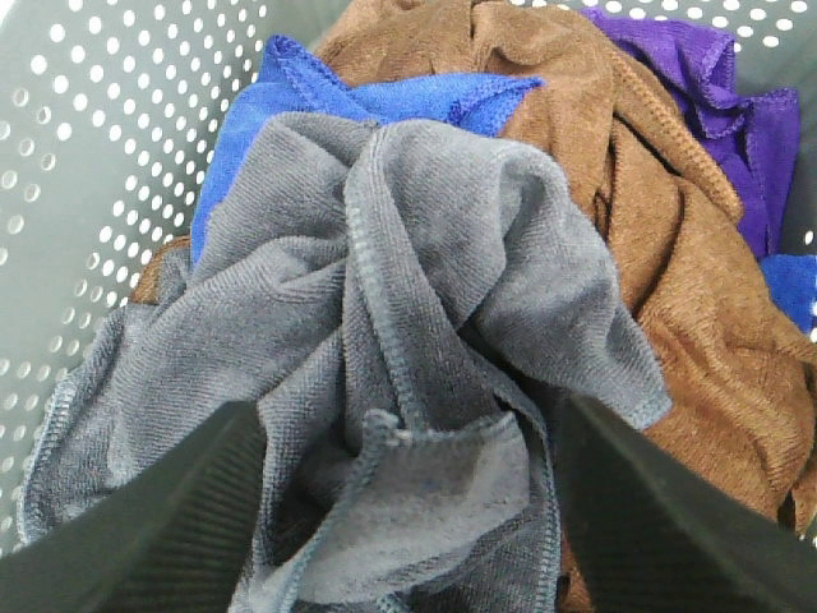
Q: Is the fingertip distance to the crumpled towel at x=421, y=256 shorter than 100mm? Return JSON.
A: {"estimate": true}
